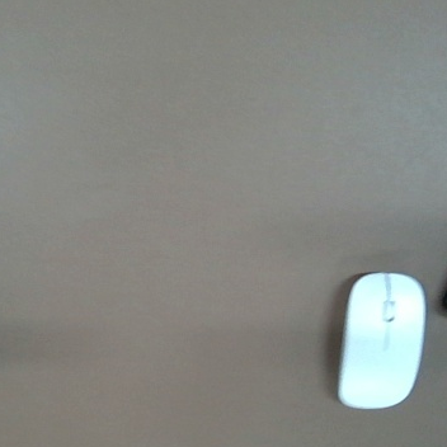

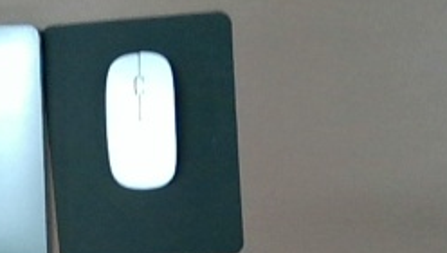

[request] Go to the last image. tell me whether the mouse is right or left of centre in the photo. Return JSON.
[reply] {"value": "left"}
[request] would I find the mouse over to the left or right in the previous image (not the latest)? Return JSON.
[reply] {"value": "right"}
